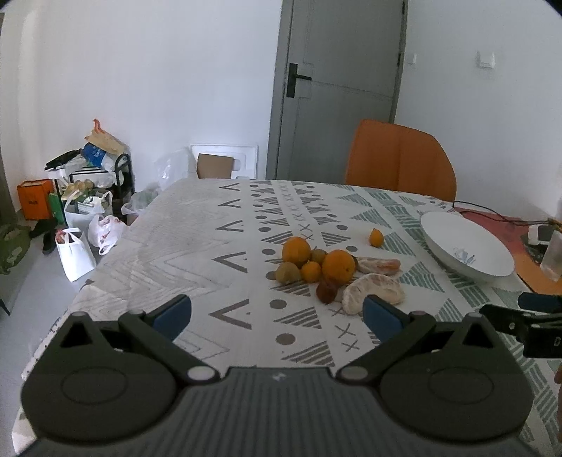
the spot at pixel (89, 250) z-depth:
1.20 meters
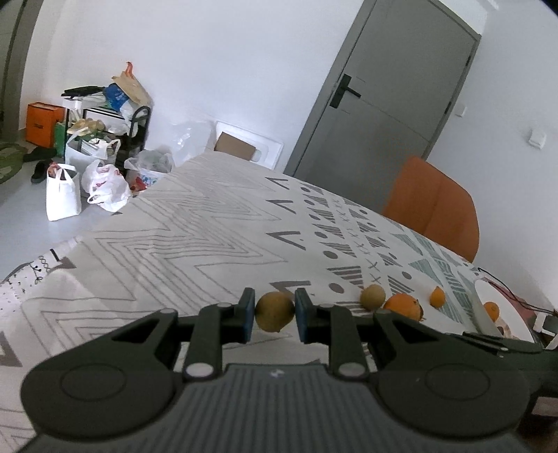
the spot at pixel (156, 49) z-depth:
1.25 meters
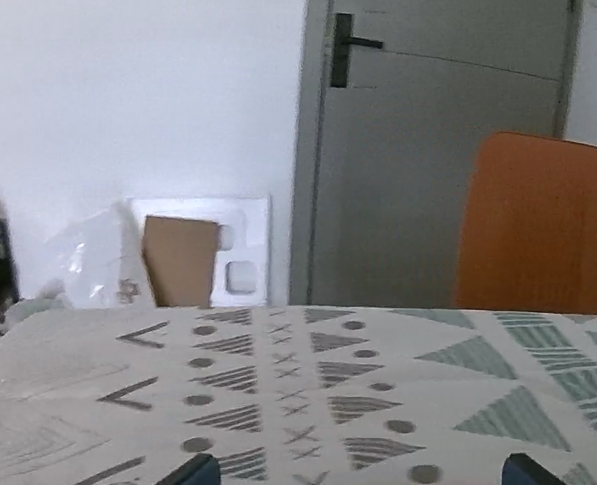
the spot at pixel (217, 17) z-depth:
1.49 meters
